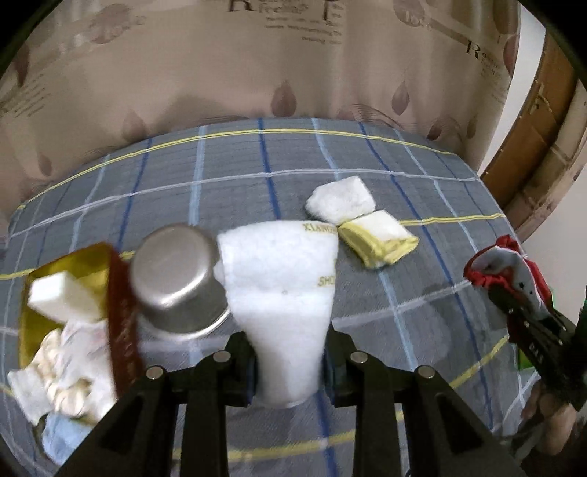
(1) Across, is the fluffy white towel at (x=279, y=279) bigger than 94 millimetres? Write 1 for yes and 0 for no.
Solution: 0
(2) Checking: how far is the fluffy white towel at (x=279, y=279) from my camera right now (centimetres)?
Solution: 9 centimetres.
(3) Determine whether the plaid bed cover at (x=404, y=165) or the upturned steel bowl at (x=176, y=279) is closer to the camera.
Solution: The upturned steel bowl.
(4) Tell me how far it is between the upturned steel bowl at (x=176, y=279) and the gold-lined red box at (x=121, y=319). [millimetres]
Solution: 72 millimetres.
